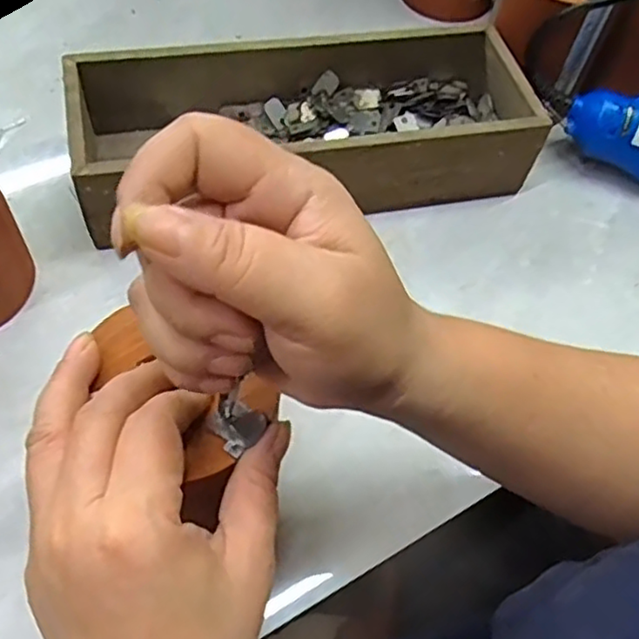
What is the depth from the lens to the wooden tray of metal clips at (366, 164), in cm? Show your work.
Edges: (69, 158), (537, 96)
Real span across the view ~ 30.2 cm
Apparent span = sqrt((537 - 69)**2 + (158 - 96)**2) = 472 px
Focal length ~ 660 px
Distance from the camera = focal length * real span / apparent span = 660 * 30.2 / 472 = 42.2 cm
